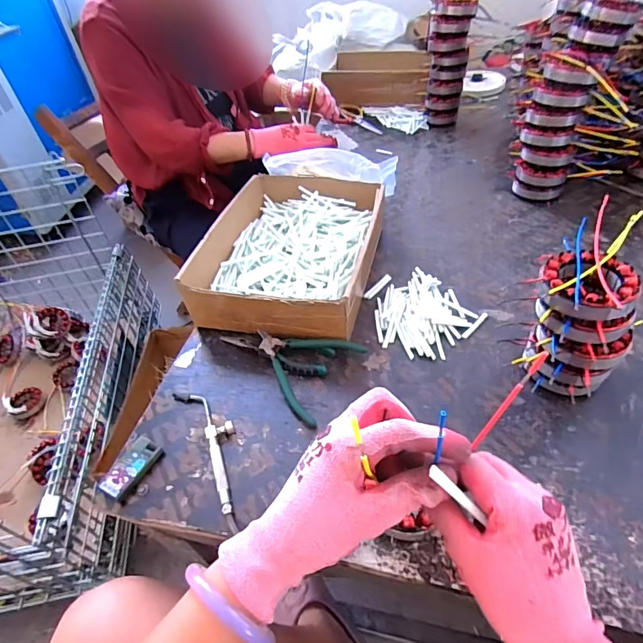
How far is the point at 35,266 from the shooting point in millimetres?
1153

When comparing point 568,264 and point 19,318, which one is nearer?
point 568,264

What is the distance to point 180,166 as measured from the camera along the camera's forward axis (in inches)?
37.81

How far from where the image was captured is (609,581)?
0.362 metres

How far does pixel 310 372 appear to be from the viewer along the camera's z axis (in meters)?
0.539

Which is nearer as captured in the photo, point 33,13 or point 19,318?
point 19,318

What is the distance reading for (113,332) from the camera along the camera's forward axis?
3.250ft

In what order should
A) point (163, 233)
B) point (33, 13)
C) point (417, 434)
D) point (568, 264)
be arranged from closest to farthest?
point (417, 434) → point (568, 264) → point (163, 233) → point (33, 13)

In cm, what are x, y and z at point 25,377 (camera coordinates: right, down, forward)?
(-81.4, 15.5, 115.0)

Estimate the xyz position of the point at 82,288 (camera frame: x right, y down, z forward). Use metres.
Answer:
(-0.684, -0.095, 1.199)

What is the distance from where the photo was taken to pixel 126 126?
90.3cm

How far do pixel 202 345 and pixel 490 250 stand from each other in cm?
49.3

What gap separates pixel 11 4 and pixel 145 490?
1827 mm

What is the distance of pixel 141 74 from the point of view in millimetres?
840

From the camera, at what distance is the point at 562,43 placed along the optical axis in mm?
743

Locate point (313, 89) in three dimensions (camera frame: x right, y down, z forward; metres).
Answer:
(-0.017, -0.506, 0.913)

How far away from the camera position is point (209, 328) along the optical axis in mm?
621

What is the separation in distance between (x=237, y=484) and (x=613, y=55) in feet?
2.927

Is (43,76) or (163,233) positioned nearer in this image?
(163,233)

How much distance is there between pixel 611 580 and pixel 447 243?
1.683 ft

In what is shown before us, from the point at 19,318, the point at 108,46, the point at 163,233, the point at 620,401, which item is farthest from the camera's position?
the point at 19,318

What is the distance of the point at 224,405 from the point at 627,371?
0.497 metres

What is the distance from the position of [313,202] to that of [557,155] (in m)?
0.439
